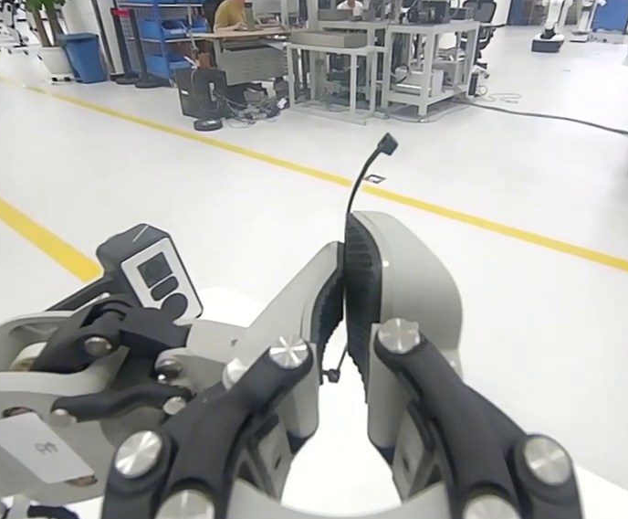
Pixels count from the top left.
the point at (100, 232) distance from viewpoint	218.6 centimetres
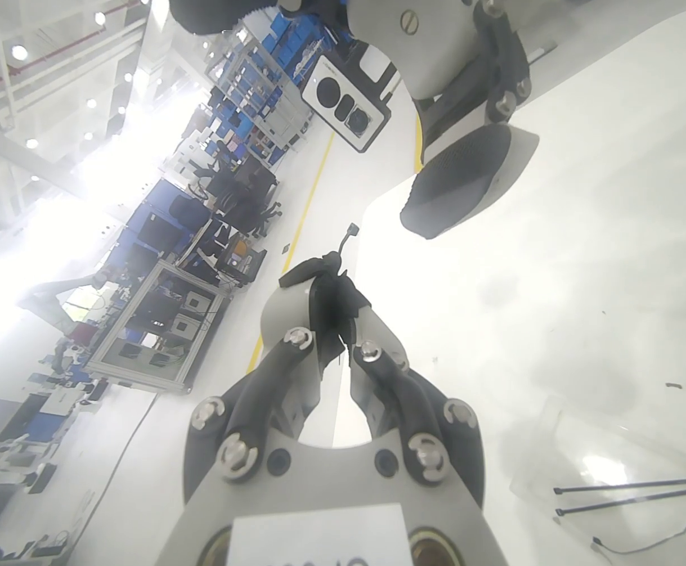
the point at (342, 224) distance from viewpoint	219.3 centimetres
